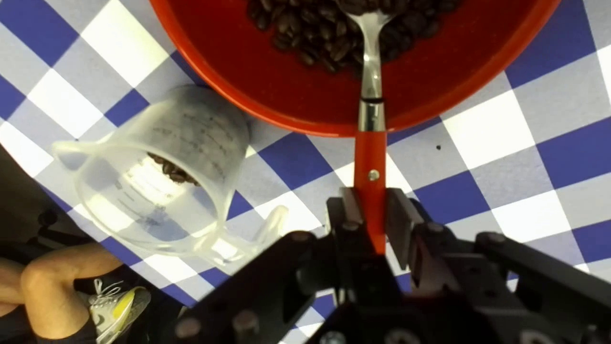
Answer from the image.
the spoon near (372, 116) minus the spot at pixel (237, 309) depth (millimeters):
68
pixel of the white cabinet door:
White cabinet door not found.
red bowl pixel:
(267, 95)
farthest of the spot at pixel (233, 111) and the spot at pixel (475, 40):
spot at pixel (233, 111)
cup position in the image:
(210, 126)
the spot at pixel (416, 317) camera range (millimeters):
78
